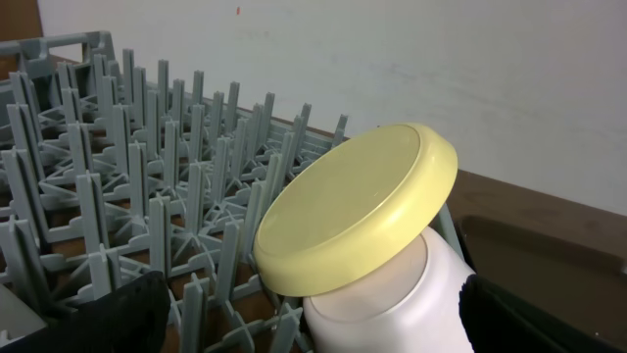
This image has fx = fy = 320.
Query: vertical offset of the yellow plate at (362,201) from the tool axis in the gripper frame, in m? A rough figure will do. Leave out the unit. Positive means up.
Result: -0.03
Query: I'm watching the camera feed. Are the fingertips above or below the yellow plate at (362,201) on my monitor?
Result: below
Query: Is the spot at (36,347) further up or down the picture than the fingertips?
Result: down
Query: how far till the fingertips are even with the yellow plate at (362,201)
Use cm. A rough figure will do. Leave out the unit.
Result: 11
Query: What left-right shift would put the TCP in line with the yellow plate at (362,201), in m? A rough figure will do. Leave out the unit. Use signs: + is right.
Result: +0.03
